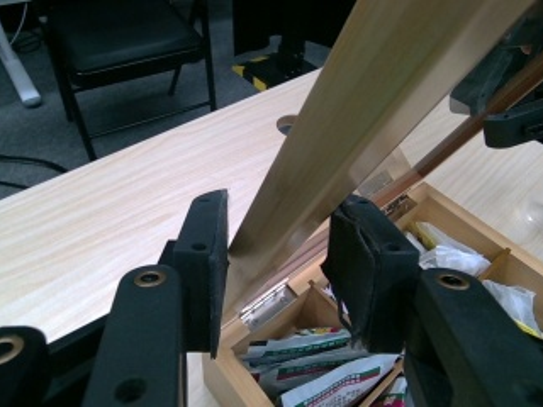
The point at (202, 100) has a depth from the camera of one hundred fifty-one centimetres.
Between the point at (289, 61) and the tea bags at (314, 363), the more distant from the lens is the point at (289, 61).
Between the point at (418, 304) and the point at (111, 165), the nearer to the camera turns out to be the point at (418, 304).
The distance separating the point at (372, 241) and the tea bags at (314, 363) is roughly fifteen centimetres.
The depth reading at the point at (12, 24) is one hundred sixty-eight centimetres.
